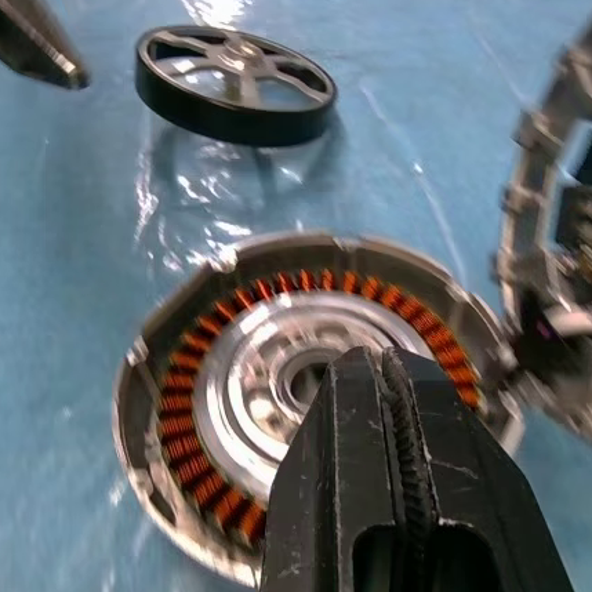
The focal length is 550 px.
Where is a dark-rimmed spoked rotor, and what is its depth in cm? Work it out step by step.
Pixel: (235, 82)
Edges: (136, 67), (331, 106)
Size in the image = sqrt((331 - 136)^2 + (106 - 67)^2) = 199 px
Physical size: about 7.8 cm
Distance from the camera = focal length * physical size / size in the image = 550 * 7.8 / 199 = 21.6 cm
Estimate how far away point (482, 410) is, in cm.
13.3
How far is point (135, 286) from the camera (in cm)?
18.7
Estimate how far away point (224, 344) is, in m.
0.143
